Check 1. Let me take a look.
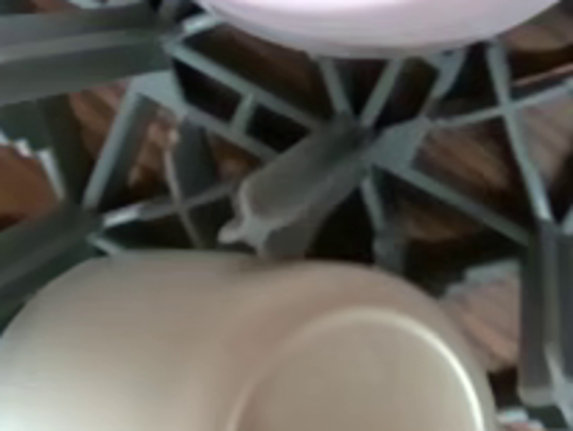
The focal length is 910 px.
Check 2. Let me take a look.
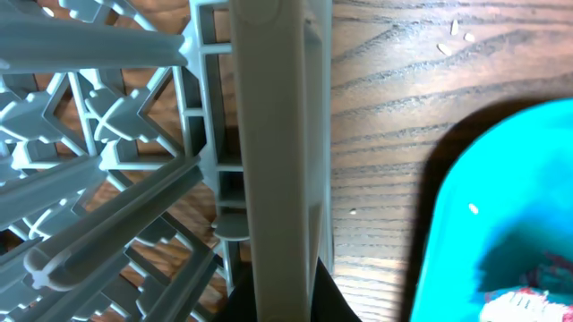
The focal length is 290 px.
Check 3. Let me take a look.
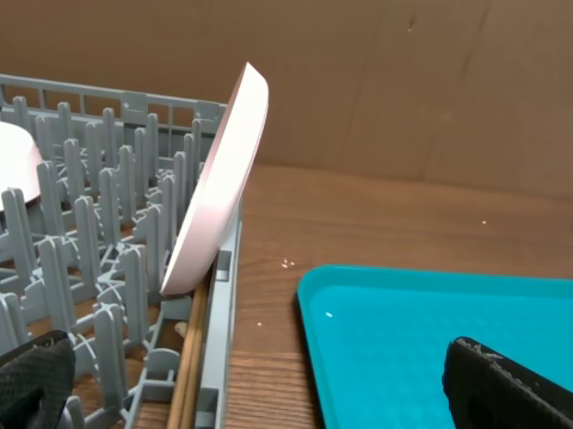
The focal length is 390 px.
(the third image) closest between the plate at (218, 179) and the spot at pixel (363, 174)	The plate at (218, 179).
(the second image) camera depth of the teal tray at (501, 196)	13.6 cm.
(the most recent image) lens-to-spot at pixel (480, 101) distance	59.8 cm.
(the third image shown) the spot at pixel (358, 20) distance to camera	52.2 cm.
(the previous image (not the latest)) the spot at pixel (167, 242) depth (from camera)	16.2 cm.
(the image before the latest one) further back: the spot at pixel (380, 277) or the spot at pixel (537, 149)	The spot at pixel (380, 277).
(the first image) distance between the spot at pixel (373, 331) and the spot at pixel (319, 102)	7.5 cm.
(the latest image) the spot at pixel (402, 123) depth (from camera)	60.7 cm.
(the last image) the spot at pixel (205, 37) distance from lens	51.6 cm.
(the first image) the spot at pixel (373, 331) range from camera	15.4 cm.
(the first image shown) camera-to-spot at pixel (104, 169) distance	22.8 cm.
